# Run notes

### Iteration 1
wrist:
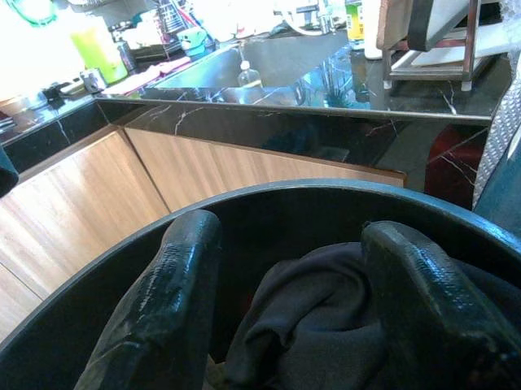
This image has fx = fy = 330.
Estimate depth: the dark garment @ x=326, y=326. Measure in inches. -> 6.6

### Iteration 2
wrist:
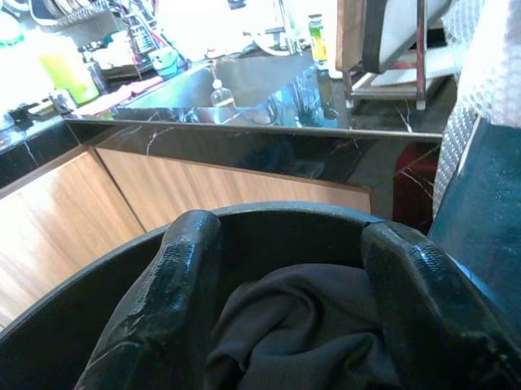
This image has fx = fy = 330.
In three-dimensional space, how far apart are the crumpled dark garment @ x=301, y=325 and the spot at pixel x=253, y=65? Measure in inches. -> 39.1
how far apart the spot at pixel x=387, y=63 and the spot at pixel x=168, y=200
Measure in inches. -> 31.4
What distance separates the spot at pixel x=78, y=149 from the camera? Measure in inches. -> 45.3
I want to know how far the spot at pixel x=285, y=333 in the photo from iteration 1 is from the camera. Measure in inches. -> 6.8
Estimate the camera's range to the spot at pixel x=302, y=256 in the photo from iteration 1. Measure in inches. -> 9.1

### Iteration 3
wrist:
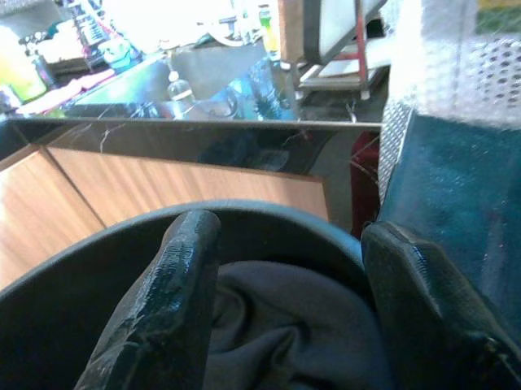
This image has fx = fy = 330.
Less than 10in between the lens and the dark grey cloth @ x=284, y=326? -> Yes
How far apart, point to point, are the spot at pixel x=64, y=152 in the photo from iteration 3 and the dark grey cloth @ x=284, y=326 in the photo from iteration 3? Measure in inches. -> 43.1
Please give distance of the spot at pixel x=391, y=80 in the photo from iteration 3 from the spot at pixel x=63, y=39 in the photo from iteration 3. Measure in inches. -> 57.4
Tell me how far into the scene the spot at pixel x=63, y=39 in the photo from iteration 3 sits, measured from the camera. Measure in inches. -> 51.5
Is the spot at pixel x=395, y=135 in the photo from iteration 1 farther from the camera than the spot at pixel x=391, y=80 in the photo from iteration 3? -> Yes
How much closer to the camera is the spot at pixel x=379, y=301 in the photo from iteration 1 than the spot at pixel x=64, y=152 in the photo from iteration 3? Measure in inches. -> 37.2
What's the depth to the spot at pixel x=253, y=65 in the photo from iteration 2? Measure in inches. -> 41.2
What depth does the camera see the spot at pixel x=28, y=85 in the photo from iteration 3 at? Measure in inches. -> 45.9
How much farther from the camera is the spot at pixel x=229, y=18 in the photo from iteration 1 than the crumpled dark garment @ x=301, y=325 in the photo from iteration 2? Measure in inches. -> 41.0
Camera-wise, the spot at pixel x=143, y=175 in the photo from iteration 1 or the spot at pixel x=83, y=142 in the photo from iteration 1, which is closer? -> spot at pixel x=83, y=142 in the photo from iteration 1
